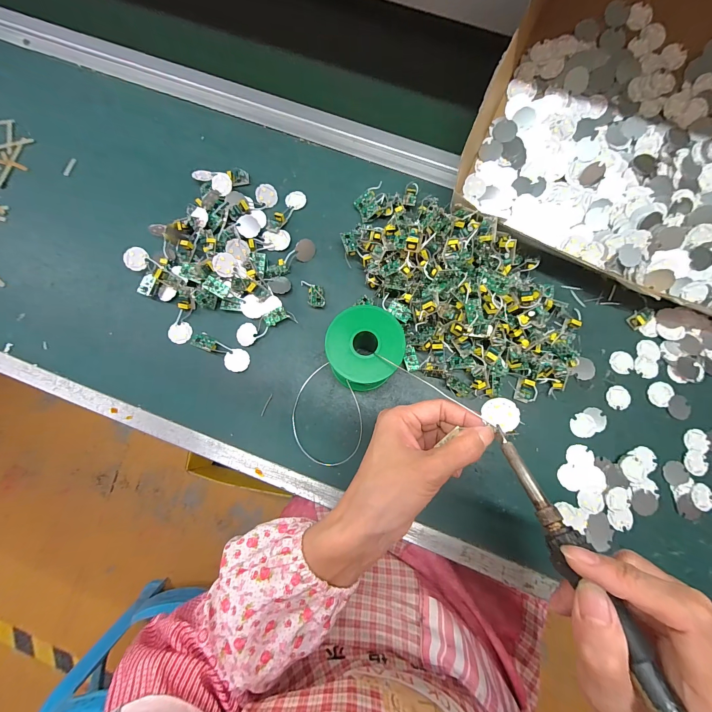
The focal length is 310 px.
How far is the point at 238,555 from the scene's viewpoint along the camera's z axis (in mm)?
243

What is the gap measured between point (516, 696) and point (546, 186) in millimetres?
569

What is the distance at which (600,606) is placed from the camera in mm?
152

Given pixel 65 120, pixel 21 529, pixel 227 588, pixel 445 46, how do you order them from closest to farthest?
pixel 227 588, pixel 65 120, pixel 445 46, pixel 21 529

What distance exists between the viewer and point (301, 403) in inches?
13.08

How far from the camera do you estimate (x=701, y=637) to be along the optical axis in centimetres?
13.0

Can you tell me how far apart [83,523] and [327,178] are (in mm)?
1340

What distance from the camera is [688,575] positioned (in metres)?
0.297

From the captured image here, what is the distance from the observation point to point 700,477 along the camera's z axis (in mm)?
314

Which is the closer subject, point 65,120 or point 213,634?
point 213,634

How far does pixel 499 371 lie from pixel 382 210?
221mm

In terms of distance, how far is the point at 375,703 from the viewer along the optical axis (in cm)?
21.1

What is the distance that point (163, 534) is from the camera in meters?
1.031

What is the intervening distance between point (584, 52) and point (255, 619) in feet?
1.963

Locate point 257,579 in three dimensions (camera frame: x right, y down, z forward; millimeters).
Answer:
(-69, 157, 221)

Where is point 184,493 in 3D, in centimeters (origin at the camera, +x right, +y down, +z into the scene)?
(-55.6, 44.4, 102.2)

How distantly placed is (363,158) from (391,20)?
35.0 cm

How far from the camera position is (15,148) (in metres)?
0.397

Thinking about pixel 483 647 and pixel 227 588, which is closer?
pixel 227 588

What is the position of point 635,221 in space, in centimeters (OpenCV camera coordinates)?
(29.5, -14.2, 33.3)

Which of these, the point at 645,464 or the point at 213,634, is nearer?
the point at 213,634

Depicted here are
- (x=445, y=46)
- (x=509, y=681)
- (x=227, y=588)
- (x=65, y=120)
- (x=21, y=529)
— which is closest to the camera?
(x=227, y=588)

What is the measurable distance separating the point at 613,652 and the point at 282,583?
18.6cm
